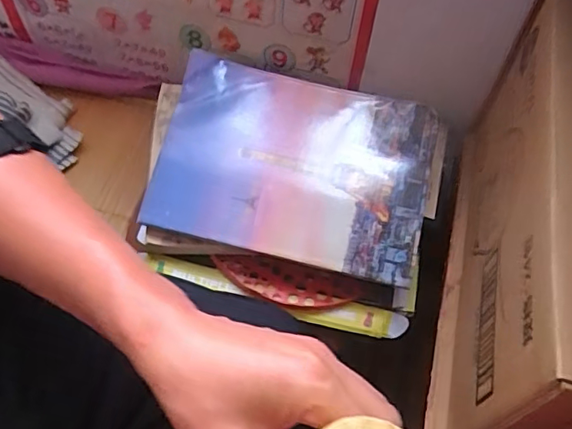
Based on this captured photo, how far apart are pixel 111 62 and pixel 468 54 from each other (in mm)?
454

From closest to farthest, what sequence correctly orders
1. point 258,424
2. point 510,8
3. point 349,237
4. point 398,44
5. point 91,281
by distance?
point 258,424 < point 91,281 < point 349,237 < point 510,8 < point 398,44

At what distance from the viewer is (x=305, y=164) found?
51.3cm

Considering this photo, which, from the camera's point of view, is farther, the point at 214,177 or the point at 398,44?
the point at 398,44

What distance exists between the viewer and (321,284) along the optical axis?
0.519 m

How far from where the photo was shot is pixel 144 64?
68.2cm

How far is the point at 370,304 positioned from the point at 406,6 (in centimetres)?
35.4

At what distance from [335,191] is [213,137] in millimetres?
128

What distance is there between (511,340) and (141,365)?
0.211 metres

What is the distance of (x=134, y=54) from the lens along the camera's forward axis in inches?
26.48

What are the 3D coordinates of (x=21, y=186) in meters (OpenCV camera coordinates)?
(-0.157, -0.017, 0.319)

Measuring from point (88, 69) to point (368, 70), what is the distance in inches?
14.49

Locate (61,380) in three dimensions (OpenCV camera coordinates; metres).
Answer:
(-0.162, 0.120, 0.387)

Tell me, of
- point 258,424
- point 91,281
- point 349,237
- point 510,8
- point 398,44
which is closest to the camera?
point 258,424

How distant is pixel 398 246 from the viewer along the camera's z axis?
1.615 feet

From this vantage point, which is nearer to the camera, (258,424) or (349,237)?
(258,424)

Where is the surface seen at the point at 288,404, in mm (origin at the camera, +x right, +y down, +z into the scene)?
(1, 91, 256)

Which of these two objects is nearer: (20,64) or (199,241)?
(199,241)

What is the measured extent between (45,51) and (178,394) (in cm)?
59.8

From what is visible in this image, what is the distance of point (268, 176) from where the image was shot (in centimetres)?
51.0

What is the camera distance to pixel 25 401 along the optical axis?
382 millimetres

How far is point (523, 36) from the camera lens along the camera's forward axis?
48.8 centimetres

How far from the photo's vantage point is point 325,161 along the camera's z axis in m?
0.511
